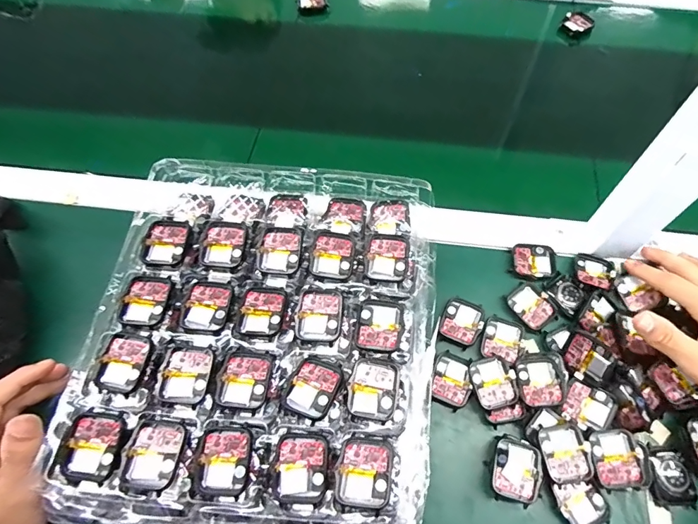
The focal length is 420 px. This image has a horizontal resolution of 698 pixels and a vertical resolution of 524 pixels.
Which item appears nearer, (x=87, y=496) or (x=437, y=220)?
(x=87, y=496)

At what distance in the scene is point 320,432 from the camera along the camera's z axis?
0.303 metres

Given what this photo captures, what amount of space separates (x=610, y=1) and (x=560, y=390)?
0.601 meters

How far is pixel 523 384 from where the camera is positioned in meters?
0.354

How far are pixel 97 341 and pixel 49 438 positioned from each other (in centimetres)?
7.2

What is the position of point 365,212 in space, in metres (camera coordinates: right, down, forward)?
(0.017, -0.047, 0.400)

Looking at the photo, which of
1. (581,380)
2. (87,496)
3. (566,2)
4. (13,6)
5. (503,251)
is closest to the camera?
(87,496)

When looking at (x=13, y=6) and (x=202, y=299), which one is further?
(x=13, y=6)

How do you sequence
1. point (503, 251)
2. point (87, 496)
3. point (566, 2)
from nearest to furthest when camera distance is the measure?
point (87, 496) → point (503, 251) → point (566, 2)

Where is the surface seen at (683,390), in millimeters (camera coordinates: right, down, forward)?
(284, 109, 333)

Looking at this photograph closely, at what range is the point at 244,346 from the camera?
1.125ft

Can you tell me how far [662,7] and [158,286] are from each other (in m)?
0.759

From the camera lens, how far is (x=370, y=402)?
31.3 cm

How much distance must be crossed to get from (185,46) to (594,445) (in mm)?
1141

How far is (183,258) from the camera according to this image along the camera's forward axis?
0.382 metres

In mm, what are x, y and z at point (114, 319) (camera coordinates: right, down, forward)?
(-186, 46, 353)

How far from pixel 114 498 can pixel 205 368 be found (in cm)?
10.0

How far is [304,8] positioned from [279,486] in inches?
24.58

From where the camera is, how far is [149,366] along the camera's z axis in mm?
340

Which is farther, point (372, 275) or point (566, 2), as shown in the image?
point (566, 2)

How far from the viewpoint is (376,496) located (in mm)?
279

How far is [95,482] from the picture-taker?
0.306 metres

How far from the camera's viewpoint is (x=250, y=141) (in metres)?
0.524
